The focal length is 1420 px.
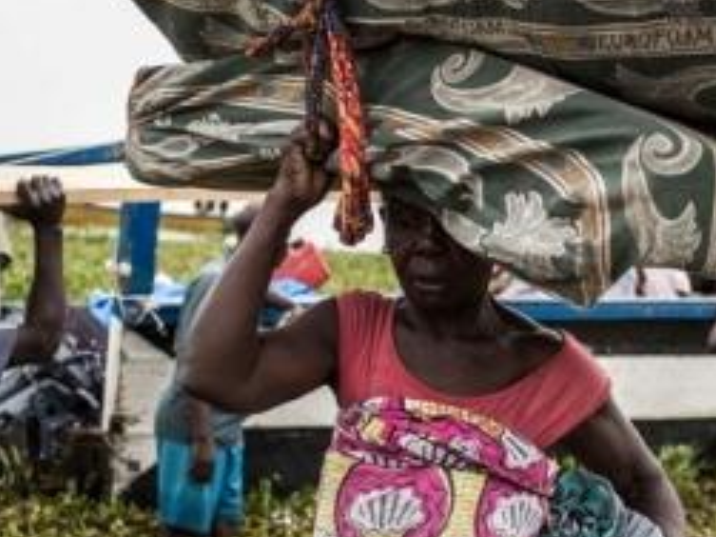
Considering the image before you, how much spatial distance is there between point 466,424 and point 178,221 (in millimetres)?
15658

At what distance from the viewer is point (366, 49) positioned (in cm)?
220

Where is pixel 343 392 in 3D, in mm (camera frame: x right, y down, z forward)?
(-23, 211, 2415)

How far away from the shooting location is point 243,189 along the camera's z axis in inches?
99.2

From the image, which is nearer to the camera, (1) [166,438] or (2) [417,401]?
(2) [417,401]

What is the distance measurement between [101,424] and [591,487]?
4.90m

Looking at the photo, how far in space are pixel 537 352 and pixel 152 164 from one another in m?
0.72

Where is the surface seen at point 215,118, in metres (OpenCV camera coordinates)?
(-0.23, -0.24, 2.30)

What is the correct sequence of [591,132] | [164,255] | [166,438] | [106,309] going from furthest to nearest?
1. [164,255]
2. [106,309]
3. [166,438]
4. [591,132]

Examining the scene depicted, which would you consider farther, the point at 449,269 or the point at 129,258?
the point at 129,258

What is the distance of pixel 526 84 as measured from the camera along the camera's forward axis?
2.02 m

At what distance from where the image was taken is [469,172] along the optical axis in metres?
2.01

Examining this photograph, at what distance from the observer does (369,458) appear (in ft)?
7.55

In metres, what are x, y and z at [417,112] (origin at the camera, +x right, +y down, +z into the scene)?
(0.09, -0.23, 2.09)

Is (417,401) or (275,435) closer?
(417,401)

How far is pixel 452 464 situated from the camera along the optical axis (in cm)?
225

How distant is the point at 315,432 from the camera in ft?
23.7

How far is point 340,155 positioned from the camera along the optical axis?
2.12 m

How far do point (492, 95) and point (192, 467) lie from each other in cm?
445

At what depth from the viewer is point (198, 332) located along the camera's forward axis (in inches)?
90.8

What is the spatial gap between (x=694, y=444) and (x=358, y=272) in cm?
860

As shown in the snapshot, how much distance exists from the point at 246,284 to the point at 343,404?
1.00 ft

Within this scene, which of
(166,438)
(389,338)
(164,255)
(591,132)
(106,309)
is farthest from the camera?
(164,255)
